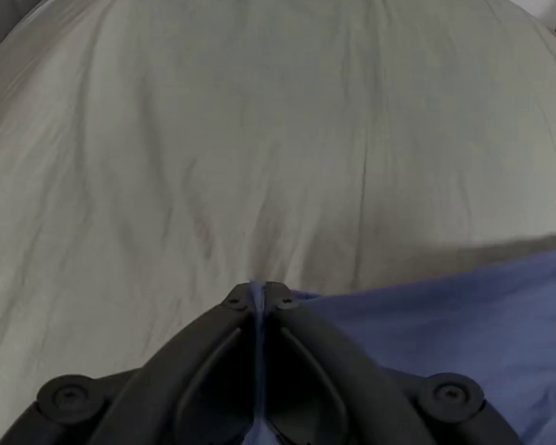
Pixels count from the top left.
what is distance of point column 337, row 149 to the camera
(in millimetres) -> It's roughly 190 millimetres from the lens.
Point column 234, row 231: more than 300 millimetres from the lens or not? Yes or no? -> no
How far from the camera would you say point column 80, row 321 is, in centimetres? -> I'd estimate 14.1 centimetres.
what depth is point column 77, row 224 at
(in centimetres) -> Around 15.8 centimetres.
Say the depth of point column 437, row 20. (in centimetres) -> The camera is 27.2 centimetres from point column 437, row 20.
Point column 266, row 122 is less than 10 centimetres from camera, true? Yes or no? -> no
